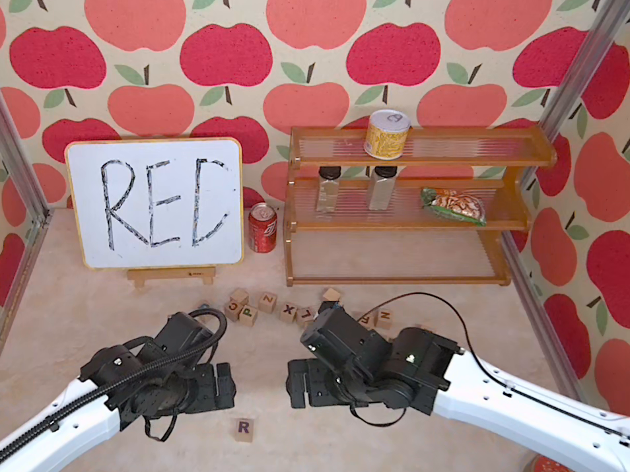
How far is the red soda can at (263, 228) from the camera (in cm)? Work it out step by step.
Edges: (263, 202), (263, 253)
Physical span ≈ 12.2 cm
Span in pixels = 253 - 202 = 51 px
Focal length ≈ 480 px
Depth = focal length × physical span / span in pixels = 480 × 12.2 / 51 = 114.8 cm
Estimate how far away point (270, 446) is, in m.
0.859
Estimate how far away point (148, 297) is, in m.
1.064
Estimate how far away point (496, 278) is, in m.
1.080
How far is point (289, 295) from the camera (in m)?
1.063
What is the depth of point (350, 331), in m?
0.570
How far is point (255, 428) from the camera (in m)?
0.882
